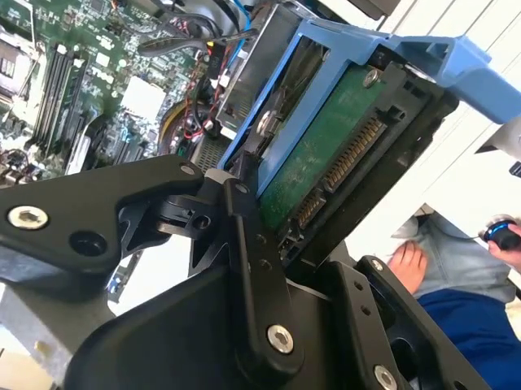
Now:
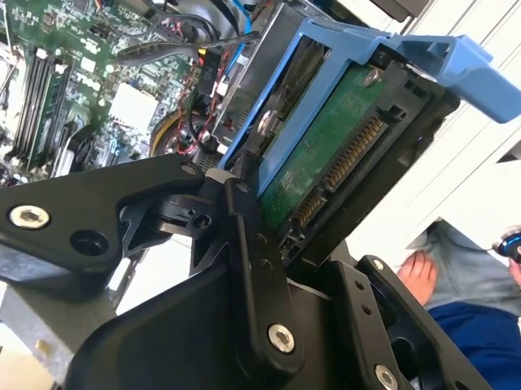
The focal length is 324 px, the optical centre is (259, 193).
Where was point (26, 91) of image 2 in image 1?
[46, 83]
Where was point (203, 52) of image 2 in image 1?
[211, 44]
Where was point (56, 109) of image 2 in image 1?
[73, 100]
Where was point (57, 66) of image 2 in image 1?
[75, 60]
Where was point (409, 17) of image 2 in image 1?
[384, 16]
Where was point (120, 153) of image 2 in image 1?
[130, 141]
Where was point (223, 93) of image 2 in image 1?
[225, 85]
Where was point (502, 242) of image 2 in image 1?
[488, 230]
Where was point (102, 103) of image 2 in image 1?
[114, 95]
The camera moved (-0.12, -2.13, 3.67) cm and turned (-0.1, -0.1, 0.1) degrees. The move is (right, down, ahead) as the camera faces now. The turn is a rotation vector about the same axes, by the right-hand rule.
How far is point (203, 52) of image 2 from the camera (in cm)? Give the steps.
In image 1: (211, 44)
Lens distortion: small
With the camera's turn undone = (211, 44) rotated by (0.1, 0.1, -0.1) degrees = (211, 43)
Disparity in y = 43 − 52 = -9 px, too small to triangulate
Depth by eye ≈ 16.9 cm
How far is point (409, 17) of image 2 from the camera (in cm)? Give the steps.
In image 1: (384, 16)
Lens distortion: small
With the camera's turn undone = (384, 16) rotated by (0.1, 0.1, -0.1) degrees = (384, 15)
Disparity in x = 384 − 409 = -25 px
Pixels from centre = 384 − 259 = 125 px
Depth = (focal length × move right − pixels from centre × move ahead) / disparity = (324 × (-0.12) − 125 × 3.67) / (-25) = (-38.88 − 458.75) / (-25) = -497.63 / (-25) = 19.9 cm
